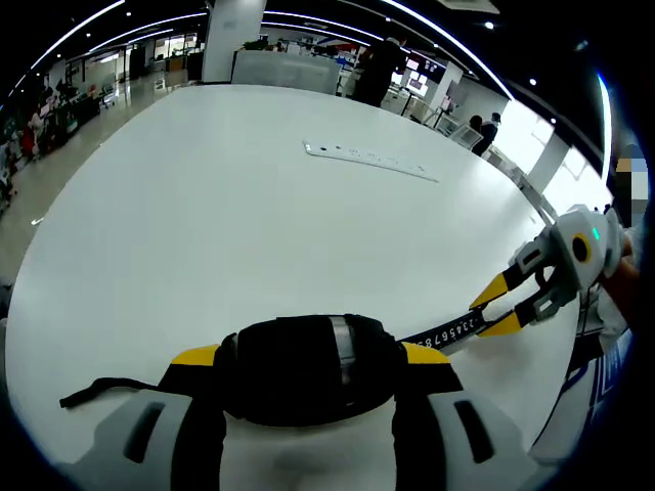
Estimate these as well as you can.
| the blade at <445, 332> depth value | 6 inches |
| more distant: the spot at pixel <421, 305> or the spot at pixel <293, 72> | the spot at pixel <293, 72> |
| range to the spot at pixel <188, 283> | 6 inches |
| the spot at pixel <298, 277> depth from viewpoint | 7 inches |
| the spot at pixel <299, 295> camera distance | 7 inches |
